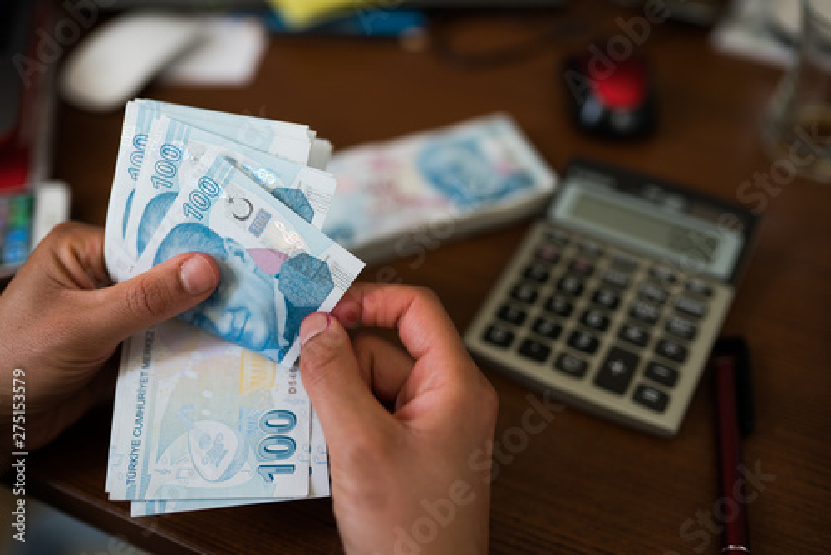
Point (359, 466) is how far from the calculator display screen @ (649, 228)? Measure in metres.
0.196 m.
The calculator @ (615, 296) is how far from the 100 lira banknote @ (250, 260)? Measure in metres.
0.161 m.
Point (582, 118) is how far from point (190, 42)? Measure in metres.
0.214 m.
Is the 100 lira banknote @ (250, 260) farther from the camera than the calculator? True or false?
False.
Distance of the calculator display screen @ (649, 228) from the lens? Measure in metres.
0.461 m.
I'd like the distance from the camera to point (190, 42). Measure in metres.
0.553 m.
